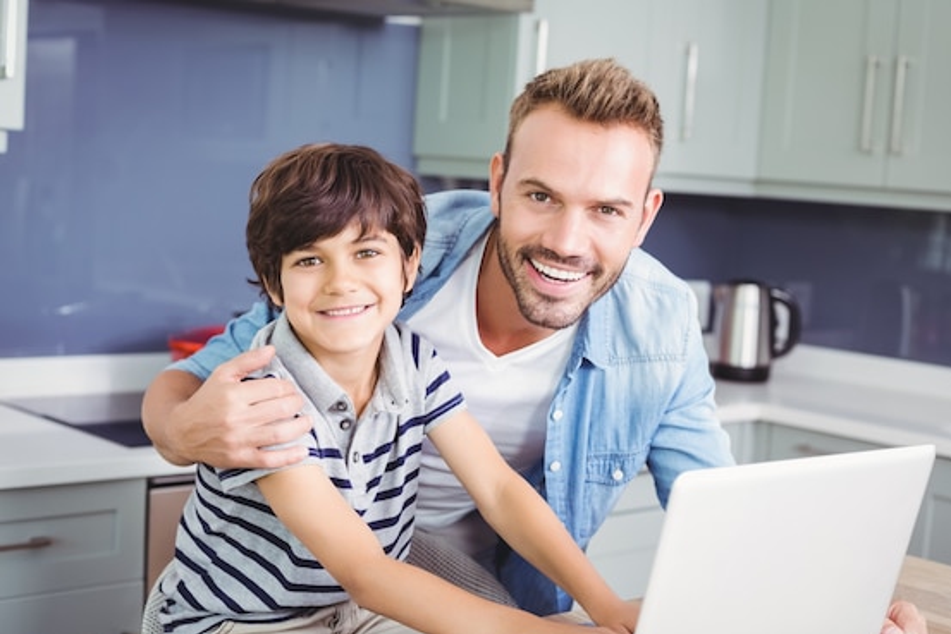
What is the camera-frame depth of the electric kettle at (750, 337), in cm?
378.9
